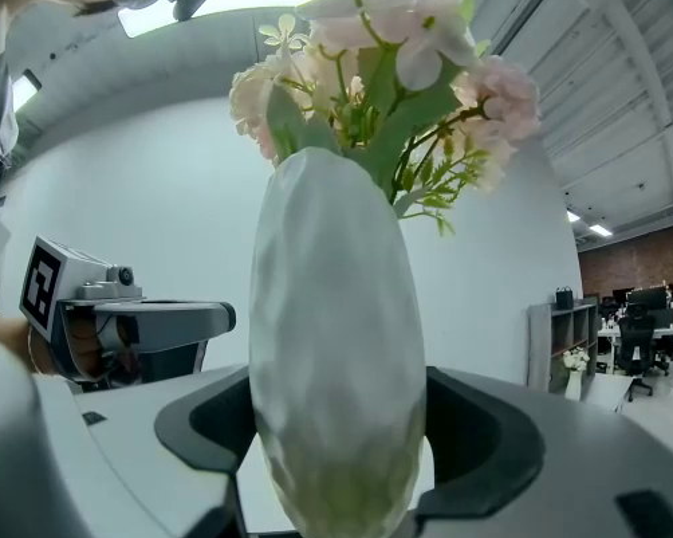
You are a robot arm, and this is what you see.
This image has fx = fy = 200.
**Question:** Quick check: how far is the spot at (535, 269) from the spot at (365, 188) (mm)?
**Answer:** ~1530 mm

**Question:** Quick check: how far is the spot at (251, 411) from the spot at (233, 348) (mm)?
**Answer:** ~620 mm

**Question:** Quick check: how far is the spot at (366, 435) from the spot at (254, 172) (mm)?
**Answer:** ~787 mm

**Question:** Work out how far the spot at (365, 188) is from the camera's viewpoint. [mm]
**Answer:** Approximately 79 mm.

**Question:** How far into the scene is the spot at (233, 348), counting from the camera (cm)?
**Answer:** Close to 59.8 cm.

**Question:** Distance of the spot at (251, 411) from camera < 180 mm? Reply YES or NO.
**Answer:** YES.

